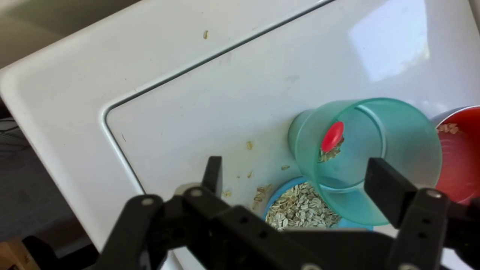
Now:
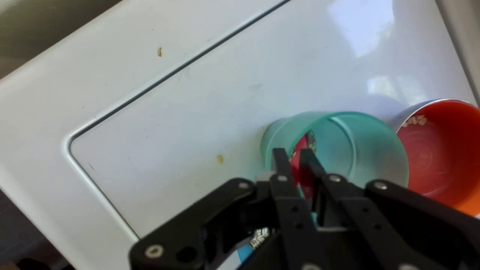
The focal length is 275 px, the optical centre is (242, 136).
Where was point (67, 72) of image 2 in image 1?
[116, 44]
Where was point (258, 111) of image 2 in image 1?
[291, 102]
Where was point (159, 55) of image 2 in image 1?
[205, 38]
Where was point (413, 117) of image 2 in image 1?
[445, 125]
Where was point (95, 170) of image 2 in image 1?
[127, 142]
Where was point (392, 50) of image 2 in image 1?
[427, 59]
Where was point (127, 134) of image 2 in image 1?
[163, 110]
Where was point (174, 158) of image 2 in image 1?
[204, 139]
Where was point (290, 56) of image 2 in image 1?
[328, 53]
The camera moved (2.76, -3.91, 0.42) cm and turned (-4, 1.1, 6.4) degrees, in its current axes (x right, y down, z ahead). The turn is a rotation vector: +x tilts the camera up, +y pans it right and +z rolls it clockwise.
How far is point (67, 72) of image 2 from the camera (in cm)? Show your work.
In image 1: (116, 44)
Lens distortion: small
Without the rotation = (116, 44) rotated by (4, -1.1, -6.4) degrees = (95, 37)
Parallax in y = 37 - 72 = -35 px
Pixels from centre = 37 - 136 = -99 px
Depth = (focal length * move down - pixels from centre * move ahead) / parallax = (275 * (-3.91) - (-99) * 0.42) / (-35) = (-1075.25 - (-41.58)) / (-35) = -1033.67 / (-35) = 29.5 cm
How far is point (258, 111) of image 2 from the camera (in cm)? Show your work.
In image 1: (291, 102)
Lens distortion: small
Without the rotation = (291, 102) rotated by (4, -1.1, -6.4) degrees = (281, 77)
Parallax in y = 77 - 111 = -34 px
Pixels from centre = 77 - 136 = -59 px
Depth = (focal length * move down - pixels from centre * move ahead) / parallax = (275 * (-3.91) - (-59) * 0.42) / (-34) = (-1075.25 - (-24.78)) / (-34) = -1050.47 / (-34) = 30.9 cm
